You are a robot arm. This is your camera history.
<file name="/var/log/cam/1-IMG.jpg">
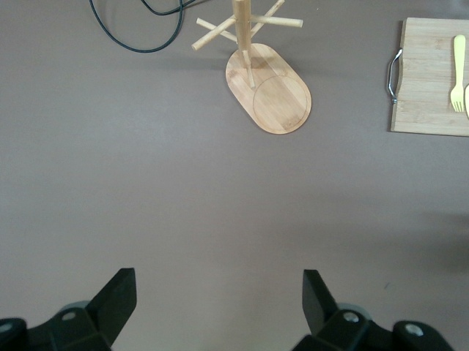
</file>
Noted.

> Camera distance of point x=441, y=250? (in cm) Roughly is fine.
65 cm
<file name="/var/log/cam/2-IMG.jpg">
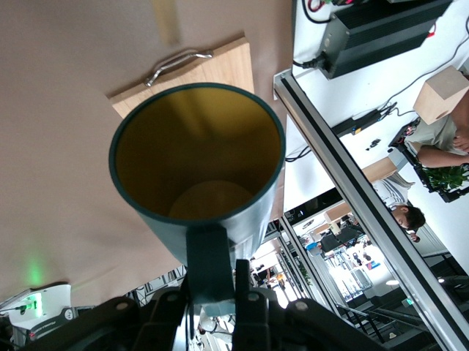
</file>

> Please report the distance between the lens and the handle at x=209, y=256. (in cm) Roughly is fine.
11 cm
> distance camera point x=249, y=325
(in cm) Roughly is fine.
9 cm
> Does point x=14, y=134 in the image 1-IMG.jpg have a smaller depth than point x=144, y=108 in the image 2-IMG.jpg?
no
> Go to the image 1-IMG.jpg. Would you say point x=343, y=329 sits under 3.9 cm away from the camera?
no
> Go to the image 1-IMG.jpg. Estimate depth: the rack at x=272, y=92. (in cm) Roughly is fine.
63 cm
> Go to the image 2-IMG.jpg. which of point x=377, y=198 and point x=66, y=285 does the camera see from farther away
point x=66, y=285
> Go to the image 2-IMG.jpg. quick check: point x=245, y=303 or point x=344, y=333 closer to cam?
point x=344, y=333
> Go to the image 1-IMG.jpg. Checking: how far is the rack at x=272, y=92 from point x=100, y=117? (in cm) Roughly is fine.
40 cm
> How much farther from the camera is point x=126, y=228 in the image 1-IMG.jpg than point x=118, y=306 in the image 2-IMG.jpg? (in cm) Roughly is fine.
57 cm
